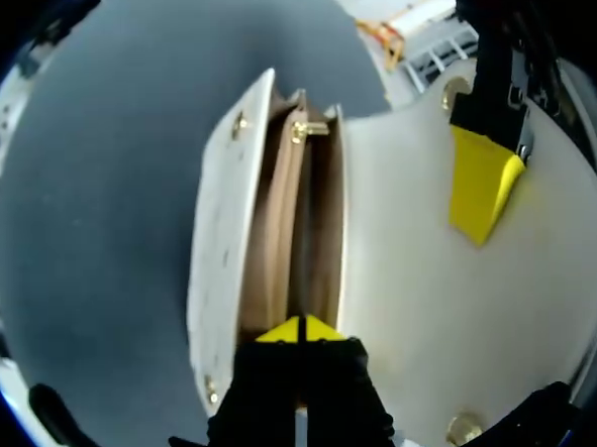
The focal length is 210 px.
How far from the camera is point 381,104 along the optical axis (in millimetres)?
376

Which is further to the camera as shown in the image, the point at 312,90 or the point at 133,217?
the point at 312,90

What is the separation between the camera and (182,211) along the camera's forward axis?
0.175 m

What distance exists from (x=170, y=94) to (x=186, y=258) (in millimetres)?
182

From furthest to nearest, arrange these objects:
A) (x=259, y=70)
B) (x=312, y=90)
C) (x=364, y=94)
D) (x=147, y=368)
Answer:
(x=364, y=94) > (x=312, y=90) > (x=259, y=70) > (x=147, y=368)

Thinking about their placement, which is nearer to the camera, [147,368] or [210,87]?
[147,368]

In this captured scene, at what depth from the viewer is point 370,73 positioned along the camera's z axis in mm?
387

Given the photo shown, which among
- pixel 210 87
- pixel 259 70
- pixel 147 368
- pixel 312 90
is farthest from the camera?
pixel 312 90

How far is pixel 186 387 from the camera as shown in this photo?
0.143 meters

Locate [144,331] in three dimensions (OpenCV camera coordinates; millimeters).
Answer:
(-138, 94, 138)

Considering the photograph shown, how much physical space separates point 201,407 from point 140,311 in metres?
0.118

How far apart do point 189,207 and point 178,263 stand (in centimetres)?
5.2

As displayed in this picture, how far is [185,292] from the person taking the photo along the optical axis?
0.165 meters

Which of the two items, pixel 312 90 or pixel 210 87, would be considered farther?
pixel 312 90

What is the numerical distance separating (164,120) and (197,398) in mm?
285

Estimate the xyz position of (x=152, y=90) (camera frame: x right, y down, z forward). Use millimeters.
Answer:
(-164, -154, 166)

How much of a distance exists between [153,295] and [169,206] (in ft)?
0.265

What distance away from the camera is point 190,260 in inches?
6.80

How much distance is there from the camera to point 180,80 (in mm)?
183

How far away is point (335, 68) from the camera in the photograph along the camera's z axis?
324 mm

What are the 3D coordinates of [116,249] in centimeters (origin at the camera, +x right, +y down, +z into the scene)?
(-16.0, 2.0, 13.8)

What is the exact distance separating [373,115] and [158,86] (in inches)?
13.75

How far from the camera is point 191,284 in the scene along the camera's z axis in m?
0.162
